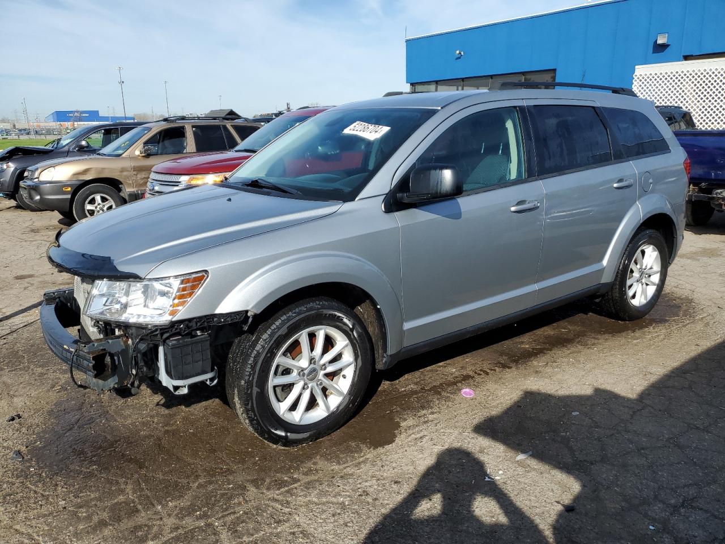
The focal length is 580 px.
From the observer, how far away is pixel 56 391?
388 cm

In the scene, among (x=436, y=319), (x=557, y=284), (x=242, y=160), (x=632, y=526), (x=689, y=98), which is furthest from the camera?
(x=689, y=98)

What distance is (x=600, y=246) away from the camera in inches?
176

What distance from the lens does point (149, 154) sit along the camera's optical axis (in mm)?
9961

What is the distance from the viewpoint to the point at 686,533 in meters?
2.51

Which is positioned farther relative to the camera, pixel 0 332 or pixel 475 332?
pixel 0 332

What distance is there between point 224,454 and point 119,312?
974mm

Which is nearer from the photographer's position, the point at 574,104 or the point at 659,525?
the point at 659,525

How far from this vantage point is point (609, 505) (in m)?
2.69

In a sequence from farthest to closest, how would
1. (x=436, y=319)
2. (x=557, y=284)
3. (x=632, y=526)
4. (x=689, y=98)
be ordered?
(x=689, y=98) > (x=557, y=284) > (x=436, y=319) > (x=632, y=526)

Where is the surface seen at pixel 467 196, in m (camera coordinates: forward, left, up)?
(3.61, -0.64, 0.47)

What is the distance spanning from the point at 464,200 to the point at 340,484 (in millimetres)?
1798

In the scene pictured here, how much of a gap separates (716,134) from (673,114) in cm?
290

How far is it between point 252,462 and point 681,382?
289cm

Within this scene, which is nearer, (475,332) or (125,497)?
(125,497)

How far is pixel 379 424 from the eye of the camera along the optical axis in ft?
11.3

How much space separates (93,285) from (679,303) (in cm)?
520

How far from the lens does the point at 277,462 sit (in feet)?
10.1

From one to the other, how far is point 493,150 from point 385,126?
732 mm

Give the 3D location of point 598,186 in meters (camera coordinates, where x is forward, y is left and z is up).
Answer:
(4.31, -1.74, 0.63)

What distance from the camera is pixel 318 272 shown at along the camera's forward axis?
9.79 feet

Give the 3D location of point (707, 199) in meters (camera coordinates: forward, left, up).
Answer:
(8.45, -4.99, 1.05)

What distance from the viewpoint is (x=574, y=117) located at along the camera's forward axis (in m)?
4.36
